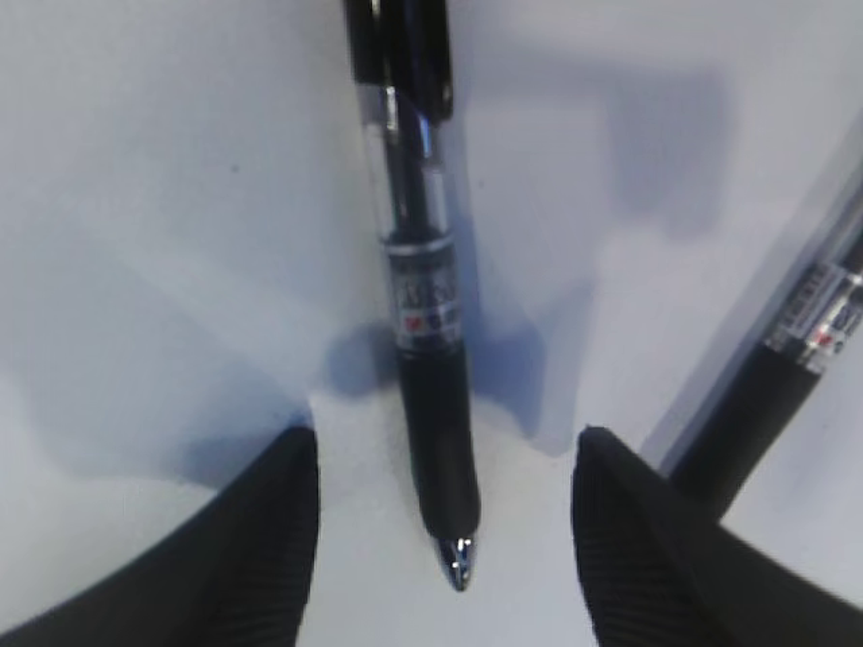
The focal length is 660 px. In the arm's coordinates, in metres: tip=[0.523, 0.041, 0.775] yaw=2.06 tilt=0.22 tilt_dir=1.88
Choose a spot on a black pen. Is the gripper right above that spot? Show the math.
Black pen: pixel (819, 316)
Where the gripper would land: (444, 476)
Offset right in the picture ~ 0.070 m
Offset up in the picture ~ 0.026 m
Picture right, in the arm's axes = (cos(yaw), sin(yaw)) = (cos(2.06), sin(2.06)) = (-0.470, 0.883)
Picture up, in the arm's axes = (-sin(yaw), cos(yaw)) = (-0.883, -0.470)
Move = offset right * picture right + offset up * picture up = 0.070 * (-0.470, 0.883) + 0.026 * (-0.883, -0.470) = (-0.056, 0.050) m
New position = tip + move = (0.523, 0.041) + (-0.056, 0.050) = (0.467, 0.091) m
Length of the move = sqrt((-0.056)**2 + 0.050**2) = 0.075 m
Lined up (within 0.02 m)? 0.075 >= 0.02, so no
